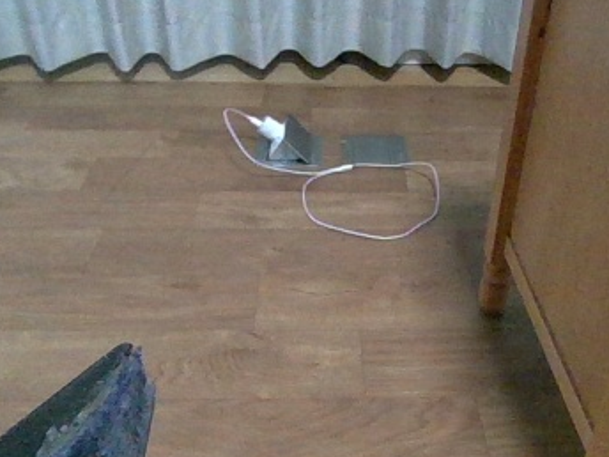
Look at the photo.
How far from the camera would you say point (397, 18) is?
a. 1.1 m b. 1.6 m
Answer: b
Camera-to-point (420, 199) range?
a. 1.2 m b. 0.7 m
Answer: a
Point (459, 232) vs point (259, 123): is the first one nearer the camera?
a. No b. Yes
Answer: b
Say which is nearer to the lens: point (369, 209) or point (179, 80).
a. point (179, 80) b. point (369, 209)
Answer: b
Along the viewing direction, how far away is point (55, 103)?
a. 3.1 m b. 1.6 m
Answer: b
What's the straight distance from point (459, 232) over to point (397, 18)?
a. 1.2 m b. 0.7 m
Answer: b
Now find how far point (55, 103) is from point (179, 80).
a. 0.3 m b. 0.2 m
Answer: a
